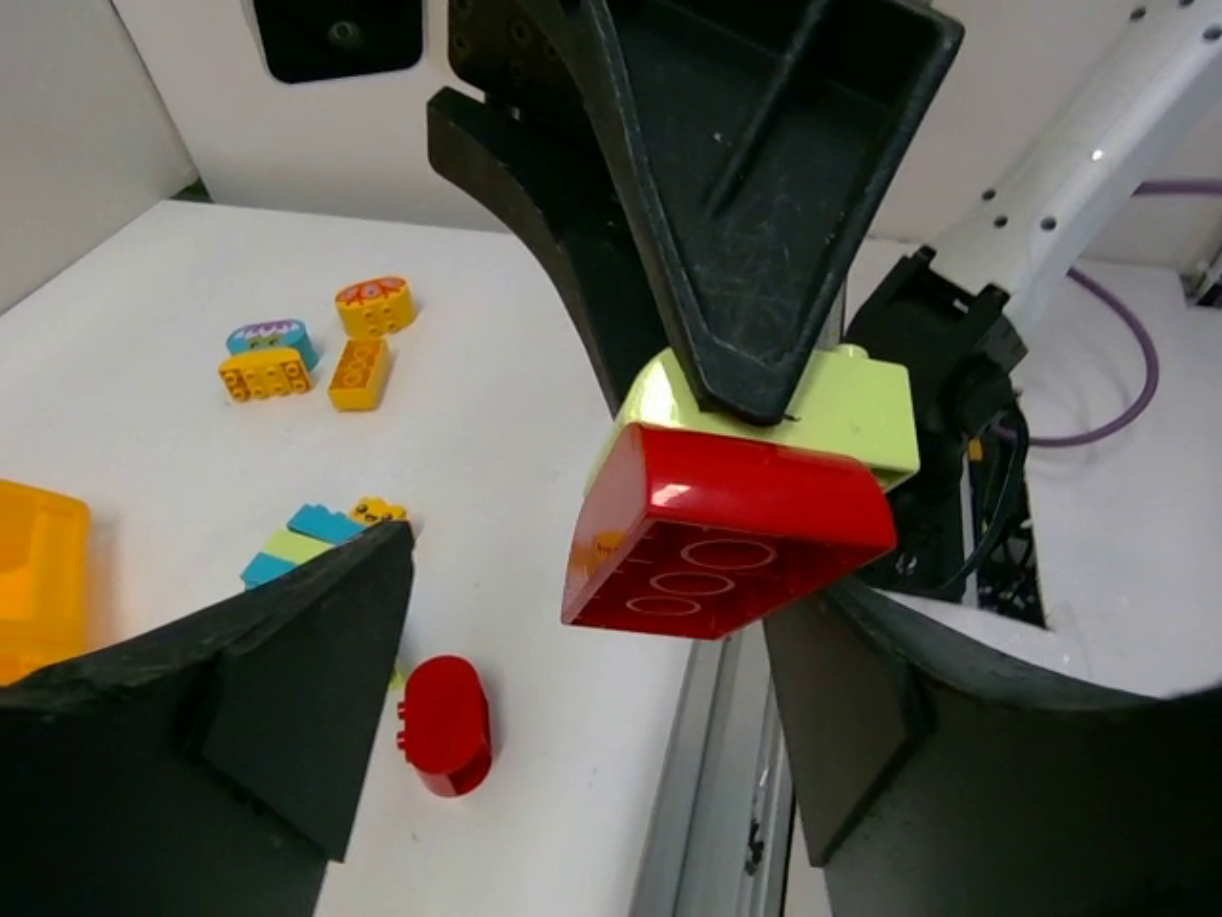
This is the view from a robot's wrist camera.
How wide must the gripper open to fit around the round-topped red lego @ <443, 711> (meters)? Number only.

0.043

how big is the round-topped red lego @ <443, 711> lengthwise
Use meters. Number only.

0.067

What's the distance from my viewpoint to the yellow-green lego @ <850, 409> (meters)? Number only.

0.114

